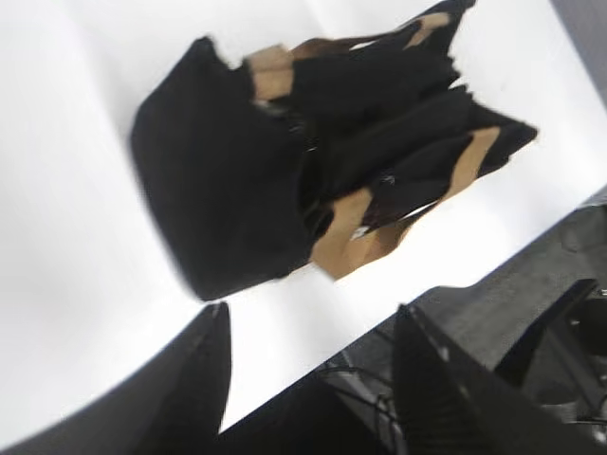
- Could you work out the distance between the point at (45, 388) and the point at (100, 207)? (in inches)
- Around 4.8 inches
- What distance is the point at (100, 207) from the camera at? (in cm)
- Around 33.5 centimeters
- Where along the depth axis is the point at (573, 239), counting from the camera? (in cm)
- Around 162.1 centimeters
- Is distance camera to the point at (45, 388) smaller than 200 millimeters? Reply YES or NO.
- NO
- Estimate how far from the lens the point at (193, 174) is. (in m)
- Around 0.327 meters
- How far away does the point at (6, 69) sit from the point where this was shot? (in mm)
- Around 326 millimeters
